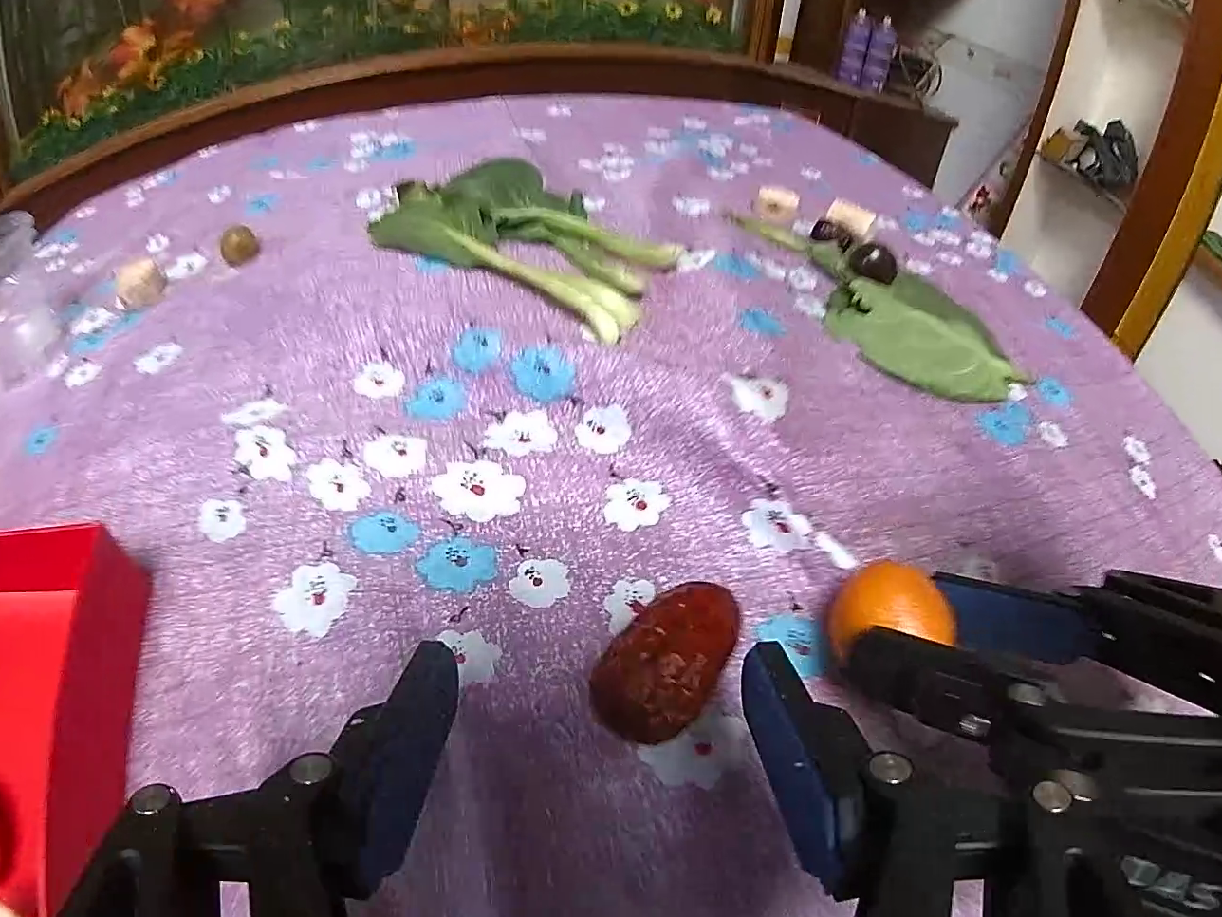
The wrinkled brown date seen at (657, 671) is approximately 2.5 centimeters in width.
